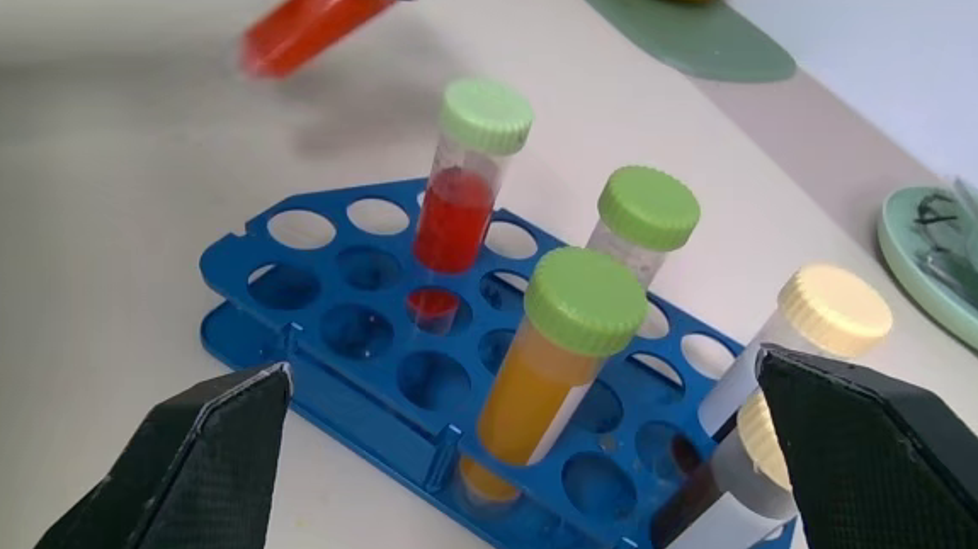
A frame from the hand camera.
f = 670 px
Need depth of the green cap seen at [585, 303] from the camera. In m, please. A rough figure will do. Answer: 0.19 meters
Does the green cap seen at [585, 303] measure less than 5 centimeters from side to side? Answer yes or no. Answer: Yes
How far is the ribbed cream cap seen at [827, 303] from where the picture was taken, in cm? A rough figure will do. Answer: 21 centimeters
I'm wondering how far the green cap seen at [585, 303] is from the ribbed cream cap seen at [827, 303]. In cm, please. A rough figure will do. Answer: 9 centimeters
